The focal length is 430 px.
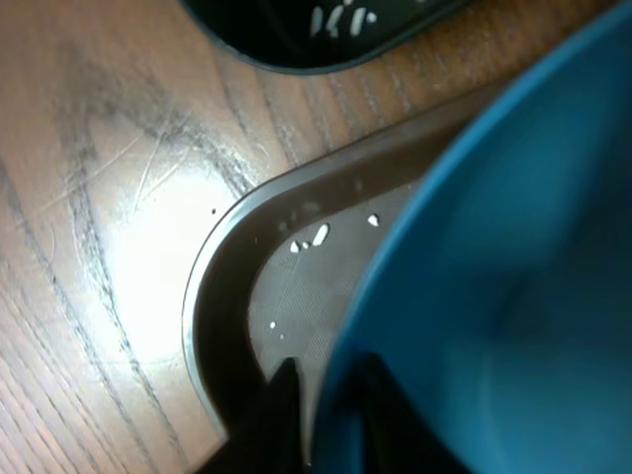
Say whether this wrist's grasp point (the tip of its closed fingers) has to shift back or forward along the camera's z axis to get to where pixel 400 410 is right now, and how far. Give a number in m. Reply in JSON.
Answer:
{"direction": "back", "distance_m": 0.027}

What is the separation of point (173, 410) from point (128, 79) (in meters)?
0.103

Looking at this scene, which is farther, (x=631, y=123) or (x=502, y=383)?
(x=502, y=383)

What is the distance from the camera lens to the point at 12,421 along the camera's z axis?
0.150 metres

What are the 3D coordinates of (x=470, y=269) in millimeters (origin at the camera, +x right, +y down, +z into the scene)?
(41, 8, 111)

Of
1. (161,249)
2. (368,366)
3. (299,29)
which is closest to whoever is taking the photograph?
(368,366)

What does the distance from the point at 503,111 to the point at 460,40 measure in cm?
2.2

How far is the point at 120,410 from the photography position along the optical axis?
14.3 centimetres

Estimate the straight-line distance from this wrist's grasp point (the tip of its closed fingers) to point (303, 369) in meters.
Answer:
0.035

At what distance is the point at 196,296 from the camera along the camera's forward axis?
126mm

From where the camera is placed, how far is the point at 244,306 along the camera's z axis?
128mm

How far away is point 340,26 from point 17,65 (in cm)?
9.4

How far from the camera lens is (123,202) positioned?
5.02 inches

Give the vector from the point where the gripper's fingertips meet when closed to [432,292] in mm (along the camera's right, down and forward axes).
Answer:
(29, -20, 16)

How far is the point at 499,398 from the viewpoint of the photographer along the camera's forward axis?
0.397ft

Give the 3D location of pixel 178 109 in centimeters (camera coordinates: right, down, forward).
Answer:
(-3.8, -3.5, 11.9)

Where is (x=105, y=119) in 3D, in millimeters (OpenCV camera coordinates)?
(-60, -34, 123)

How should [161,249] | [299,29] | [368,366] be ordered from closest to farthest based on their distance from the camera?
[368,366], [299,29], [161,249]

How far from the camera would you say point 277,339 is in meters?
0.129

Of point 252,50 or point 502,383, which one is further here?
point 502,383

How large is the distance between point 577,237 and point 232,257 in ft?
0.306

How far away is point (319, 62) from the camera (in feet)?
0.338

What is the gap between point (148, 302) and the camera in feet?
0.436

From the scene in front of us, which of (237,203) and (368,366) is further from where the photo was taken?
(237,203)

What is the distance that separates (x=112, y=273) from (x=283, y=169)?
63 millimetres

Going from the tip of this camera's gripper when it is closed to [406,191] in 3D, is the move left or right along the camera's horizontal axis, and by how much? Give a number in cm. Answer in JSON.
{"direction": "right", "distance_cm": 2.2}
